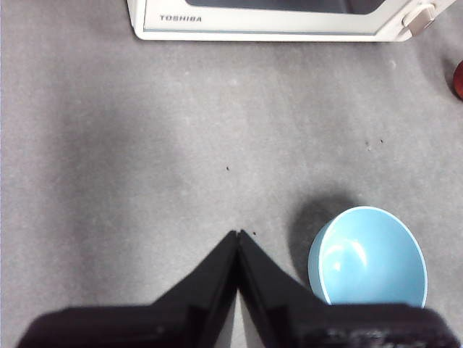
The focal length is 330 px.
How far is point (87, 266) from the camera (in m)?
0.281
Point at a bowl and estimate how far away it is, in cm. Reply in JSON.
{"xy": [368, 257], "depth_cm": 36.5}
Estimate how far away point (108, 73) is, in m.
0.334
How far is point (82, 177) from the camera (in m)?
0.299
